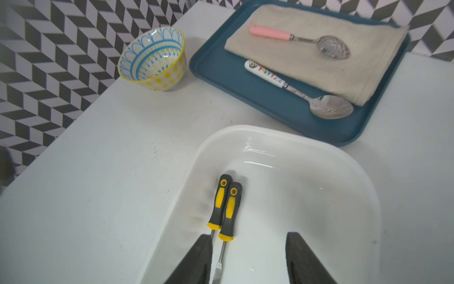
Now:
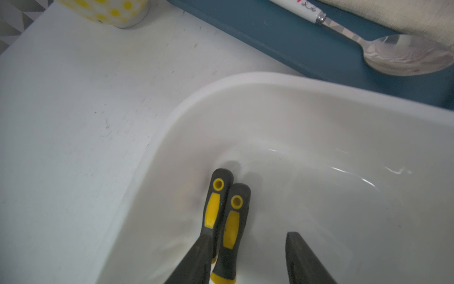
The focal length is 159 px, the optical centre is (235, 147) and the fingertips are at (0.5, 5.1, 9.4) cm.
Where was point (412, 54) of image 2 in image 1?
[335, 107]
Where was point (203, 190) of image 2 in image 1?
[214, 186]
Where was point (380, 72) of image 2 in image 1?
[319, 117]
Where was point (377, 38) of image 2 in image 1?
[316, 97]
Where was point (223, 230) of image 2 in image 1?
[226, 208]
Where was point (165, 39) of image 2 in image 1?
[192, 97]
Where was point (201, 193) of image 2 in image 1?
[213, 188]
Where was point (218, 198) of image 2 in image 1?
[223, 190]
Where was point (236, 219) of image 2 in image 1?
[233, 201]
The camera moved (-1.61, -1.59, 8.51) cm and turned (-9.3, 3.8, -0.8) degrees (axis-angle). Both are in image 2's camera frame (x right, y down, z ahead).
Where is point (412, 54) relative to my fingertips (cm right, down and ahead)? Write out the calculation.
Match in image 1: (335, 107)
Lens distortion: small
Without the rotation = (335, 107) rotated by (9.3, -3.8, 0.8) degrees = (326, 82)
Parallax in x = 326 - 412 = -86 px
Pixels from centre = 326 - 235 = 91 px
Depth = (focal length * move right - pixels from centre * move ahead) / parallax = (159 * (-1.61) - 91 * 8.51) / (-86) = (-255.99 - 774.41) / (-86) = -1030.4 / (-86) = 12.0 cm
Right of the camera ≈ 13.4 cm
Down from the camera ≈ -6.6 cm
From the fingertips = (right, down, depth) - fingertips = (13.4, -6.6, 12.0) - (0.5, 5.1, 9.4) = (12.9, -11.7, 2.6) cm
Between the fingers? no
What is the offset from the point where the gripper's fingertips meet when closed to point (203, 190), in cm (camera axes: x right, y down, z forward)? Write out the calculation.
Match in image 1: (214, 186)
Lens distortion: small
Without the rotation = (214, 186) rotated by (9.3, -3.8, 0.8) degrees = (203, 159)
Parallax in y = 159 - 190 = -31 px
Pixels from centre = 159 - 147 = 12 px
Depth = (focal length * move down - pixels from centre * move ahead) / parallax = (159 * (-1.59) - 12 * 8.51) / (-31) = (-252.81 - 102.12) / (-31) = -354.93 / (-31) = 11.4 cm
Right of the camera ≈ -2.3 cm
Down from the camera ≈ 2.9 cm
From the fingertips = (right, down, depth) - fingertips = (-2.3, 2.9, 11.4) - (0.5, 5.1, 9.4) = (-2.8, -2.2, 2.0) cm
Between the fingers? no
